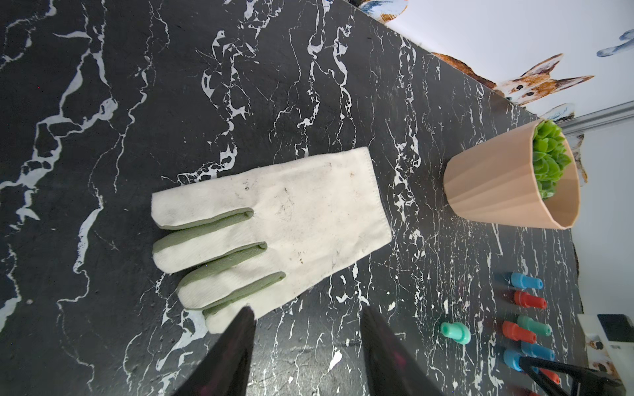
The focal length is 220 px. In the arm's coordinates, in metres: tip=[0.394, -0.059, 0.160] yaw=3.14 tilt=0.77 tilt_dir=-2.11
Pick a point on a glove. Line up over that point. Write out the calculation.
Glove: at (274, 219)
Going straight down, the gripper lands at: (248, 272)
Error right in the picture ≈ 0.025 m
Error up in the picture ≈ 0.049 m
Picture right, in the arm's axes = (cos(yaw), sin(yaw)) = (cos(3.14), sin(3.14)) = (-1.000, 0.002)
Picture up, in the arm's axes = (-sin(yaw), cos(yaw)) = (-0.002, -1.000)
Move = error right × picture right + error up × picture up = 0.025 × (-1.000, 0.002) + 0.049 × (-0.002, -1.000) = (-0.025, -0.049) m
Goal = tip + move = (0.394, -0.059) + (-0.025, -0.049) = (0.369, -0.108) m
Length of the move = √((-0.025)² + (-0.049)²) = 0.055 m
Lined up before moving (within 0.02 m)? 0.055 ≥ 0.02, so no
